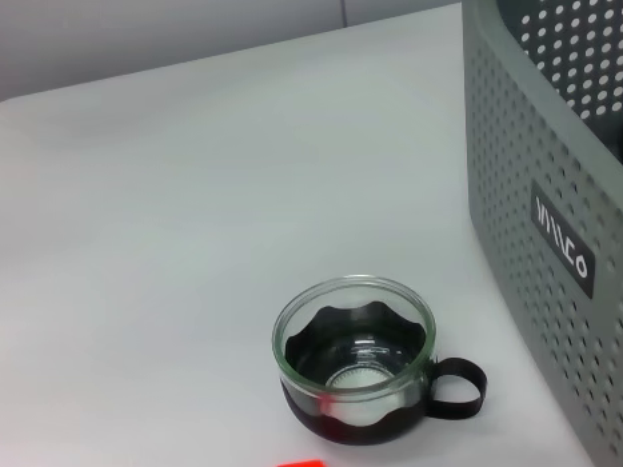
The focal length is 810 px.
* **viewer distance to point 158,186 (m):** 0.56
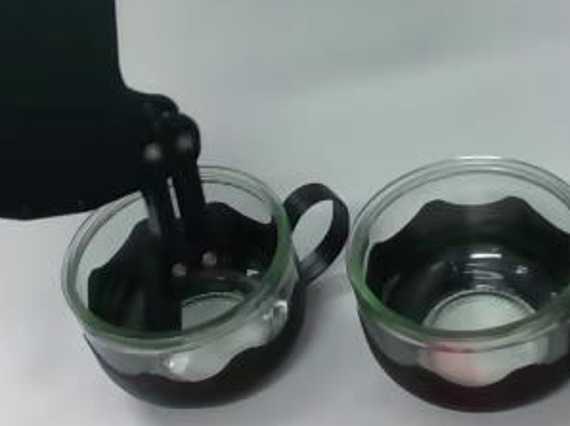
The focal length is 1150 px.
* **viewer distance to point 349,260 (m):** 0.35
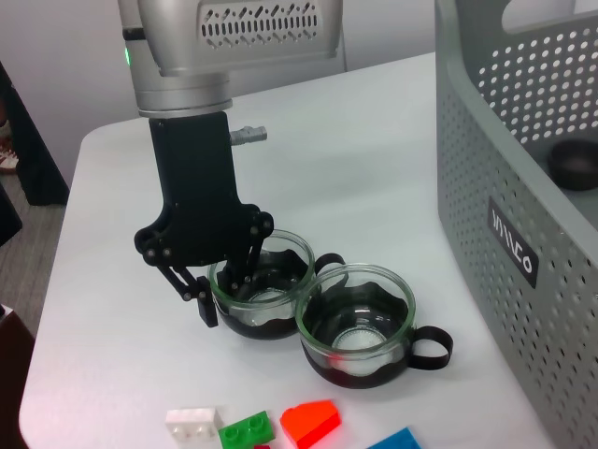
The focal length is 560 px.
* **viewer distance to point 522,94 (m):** 0.44
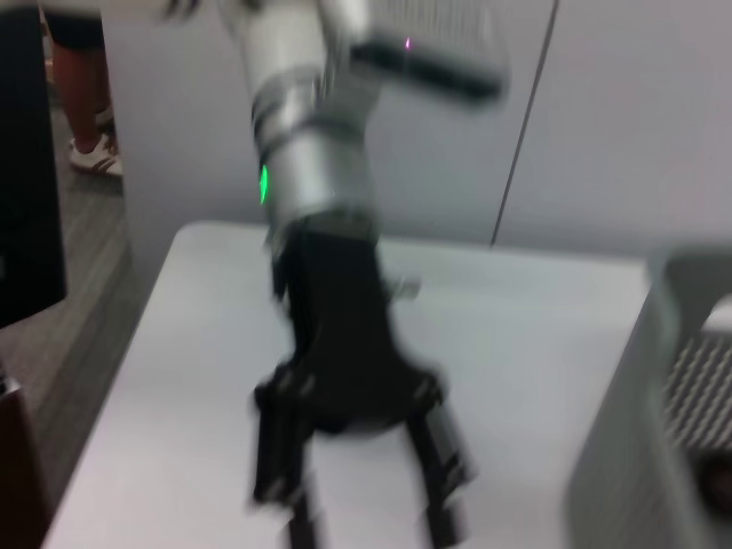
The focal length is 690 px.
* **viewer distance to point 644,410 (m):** 0.36
